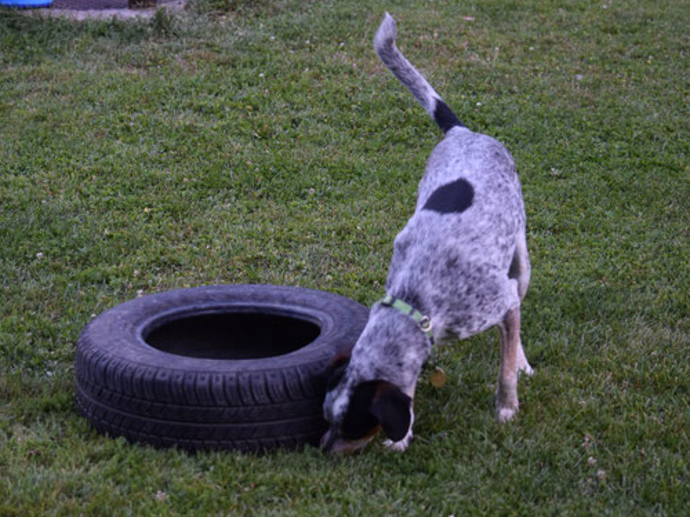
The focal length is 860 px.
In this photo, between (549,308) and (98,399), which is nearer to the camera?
(98,399)

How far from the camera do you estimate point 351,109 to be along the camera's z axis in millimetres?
8925

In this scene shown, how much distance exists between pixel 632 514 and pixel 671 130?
621 centimetres

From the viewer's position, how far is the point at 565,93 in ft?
31.3

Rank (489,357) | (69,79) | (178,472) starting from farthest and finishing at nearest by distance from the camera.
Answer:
(69,79)
(489,357)
(178,472)

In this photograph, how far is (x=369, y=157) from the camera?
26.4 feet

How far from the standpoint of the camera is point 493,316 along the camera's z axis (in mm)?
4053

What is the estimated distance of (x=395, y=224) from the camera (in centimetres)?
682

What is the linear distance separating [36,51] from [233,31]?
2.35 meters

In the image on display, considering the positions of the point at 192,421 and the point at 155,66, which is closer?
the point at 192,421

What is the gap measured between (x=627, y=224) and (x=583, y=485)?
3.75m

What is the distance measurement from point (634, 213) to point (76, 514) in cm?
542

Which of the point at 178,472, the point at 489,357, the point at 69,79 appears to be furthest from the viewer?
the point at 69,79

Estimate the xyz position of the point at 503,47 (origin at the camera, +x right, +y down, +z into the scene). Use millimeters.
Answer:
(1962, -2623, 10665)

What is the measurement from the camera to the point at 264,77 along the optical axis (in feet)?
30.7

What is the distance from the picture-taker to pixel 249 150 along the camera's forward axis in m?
8.00

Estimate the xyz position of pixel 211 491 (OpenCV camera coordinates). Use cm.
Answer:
(-54, 95, 349)

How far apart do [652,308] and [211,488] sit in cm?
334

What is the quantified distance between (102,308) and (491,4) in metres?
8.58

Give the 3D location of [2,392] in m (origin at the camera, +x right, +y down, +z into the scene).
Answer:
(-1.76, 0.69, 4.36)

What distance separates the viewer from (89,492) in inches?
136

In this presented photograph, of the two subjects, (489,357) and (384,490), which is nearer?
(384,490)

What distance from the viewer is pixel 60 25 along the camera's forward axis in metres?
10.4
